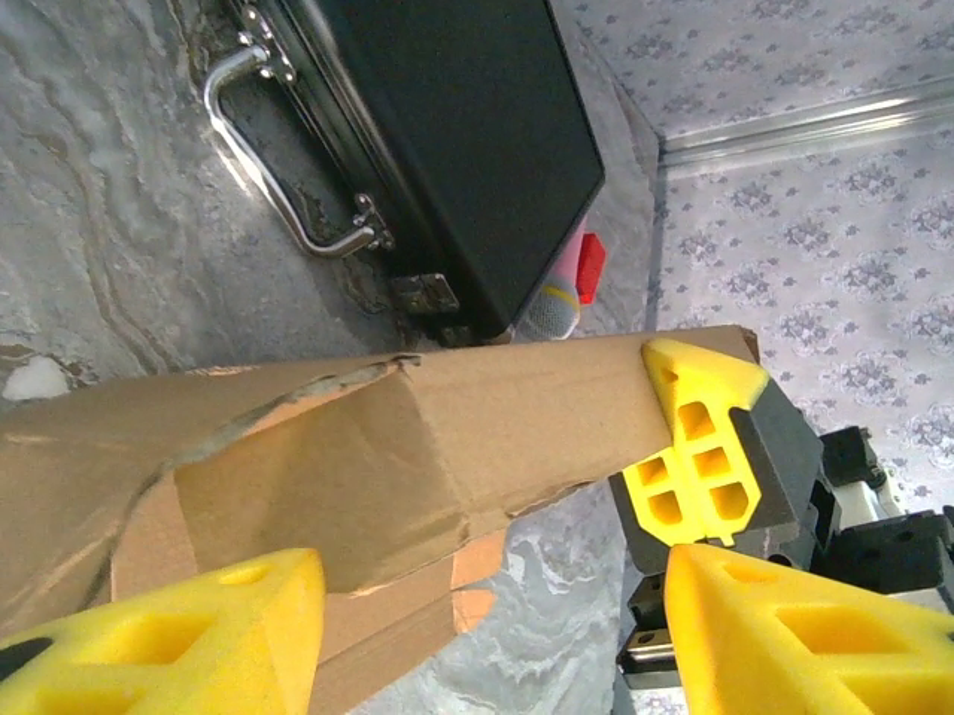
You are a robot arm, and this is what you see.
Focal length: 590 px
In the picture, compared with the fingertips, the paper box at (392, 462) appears higher.
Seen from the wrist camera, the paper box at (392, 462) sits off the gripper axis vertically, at 0.6 centimeters up.
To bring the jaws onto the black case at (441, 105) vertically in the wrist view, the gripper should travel 6.0 centimeters up.
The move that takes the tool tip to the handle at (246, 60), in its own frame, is 10.9 centimeters left, 8.0 centimeters up and 21.8 centimeters forward.
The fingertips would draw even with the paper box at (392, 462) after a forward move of 2.3 centimeters.
